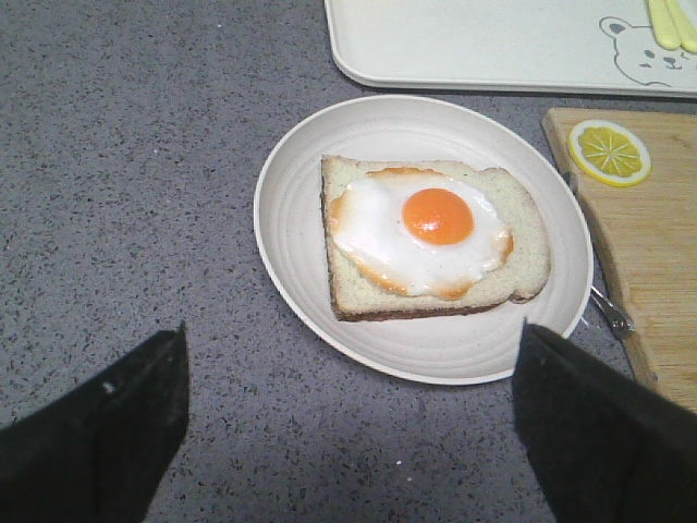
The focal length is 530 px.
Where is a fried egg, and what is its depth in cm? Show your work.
Position in the image: (424, 228)
Opposite edges: (367, 174), (471, 286)
Apparent span = √((471 - 367)² + (286 - 174)²) = 153 px
Real span ≈ 9.0 cm
Depth = focal length × real span / apparent span = 530 × 9.0 / 153 = 31.2 cm
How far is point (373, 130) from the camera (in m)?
0.366
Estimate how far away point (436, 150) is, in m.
0.369
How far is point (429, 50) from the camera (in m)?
0.436
